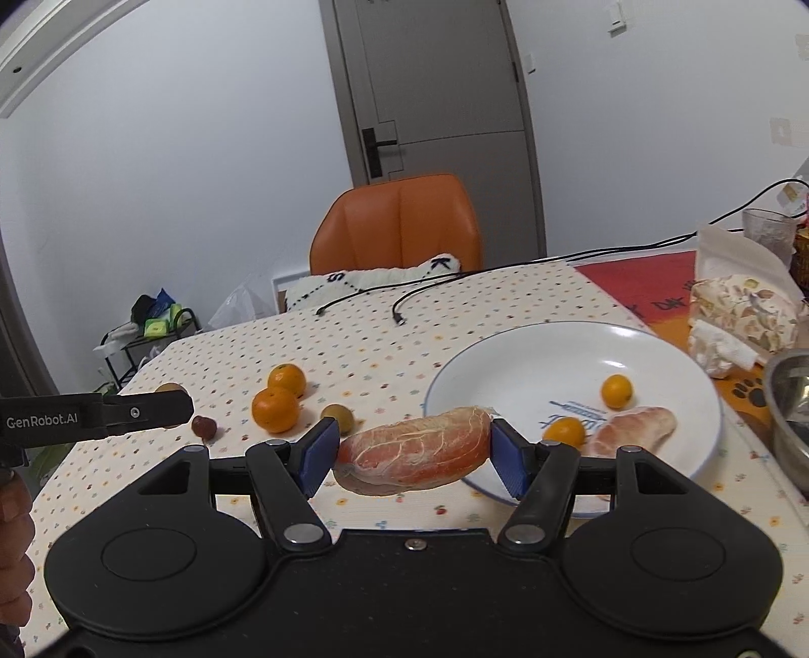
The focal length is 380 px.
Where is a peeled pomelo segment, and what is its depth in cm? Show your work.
Pixel: (415, 456)
Edge pixels: (334, 474), (490, 437)
Span in pixels = sqrt((490 - 334)^2 + (474 - 437)^2) = 160 px
Physical span ≈ 5.5 cm
Distance = focal length * physical span / span in pixels = 380 * 5.5 / 160 = 13.1 cm
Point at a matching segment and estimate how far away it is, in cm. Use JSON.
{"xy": [635, 428], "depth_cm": 20.9}
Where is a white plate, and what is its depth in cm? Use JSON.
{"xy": [506, 350], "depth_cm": 31.9}
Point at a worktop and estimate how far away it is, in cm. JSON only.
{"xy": [354, 355], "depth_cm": 43.1}
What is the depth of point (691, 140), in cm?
65.1
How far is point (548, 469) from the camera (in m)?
0.080
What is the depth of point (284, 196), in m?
1.646
